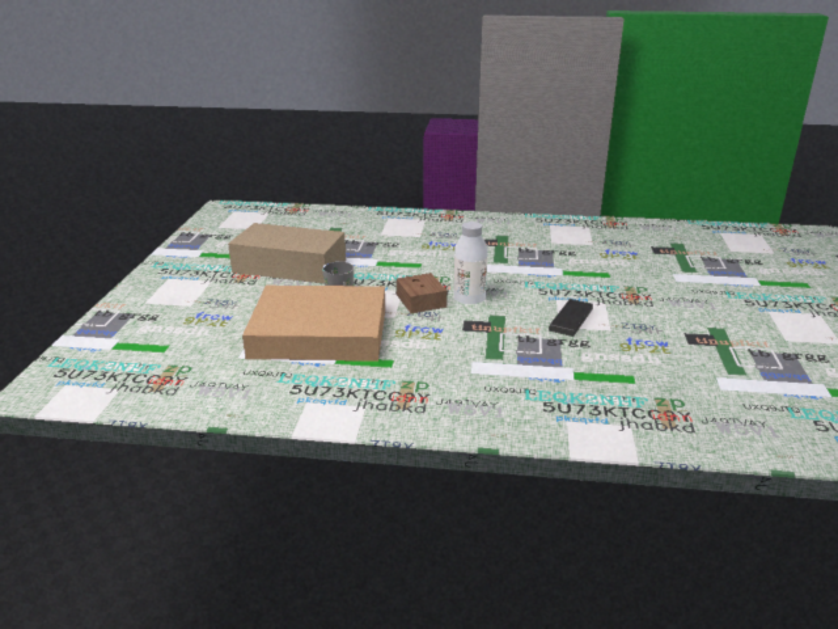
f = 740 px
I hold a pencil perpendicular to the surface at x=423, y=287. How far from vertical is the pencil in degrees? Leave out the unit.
0
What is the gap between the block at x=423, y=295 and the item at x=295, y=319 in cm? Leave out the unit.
3
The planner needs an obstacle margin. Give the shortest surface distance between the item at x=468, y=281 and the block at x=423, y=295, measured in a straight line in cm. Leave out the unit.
2
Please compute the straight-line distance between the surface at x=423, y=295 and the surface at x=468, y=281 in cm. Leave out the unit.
7
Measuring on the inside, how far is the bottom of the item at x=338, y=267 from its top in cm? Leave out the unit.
4
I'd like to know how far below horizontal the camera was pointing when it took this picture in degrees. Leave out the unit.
28
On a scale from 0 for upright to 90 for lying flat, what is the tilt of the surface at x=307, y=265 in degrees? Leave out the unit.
0
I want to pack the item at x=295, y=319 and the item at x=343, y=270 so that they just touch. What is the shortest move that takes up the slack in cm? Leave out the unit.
3
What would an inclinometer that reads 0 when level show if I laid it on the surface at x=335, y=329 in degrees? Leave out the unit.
1
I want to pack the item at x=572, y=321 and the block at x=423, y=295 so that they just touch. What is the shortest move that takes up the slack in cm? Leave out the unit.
16
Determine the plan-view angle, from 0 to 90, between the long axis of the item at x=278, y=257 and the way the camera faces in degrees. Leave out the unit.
75
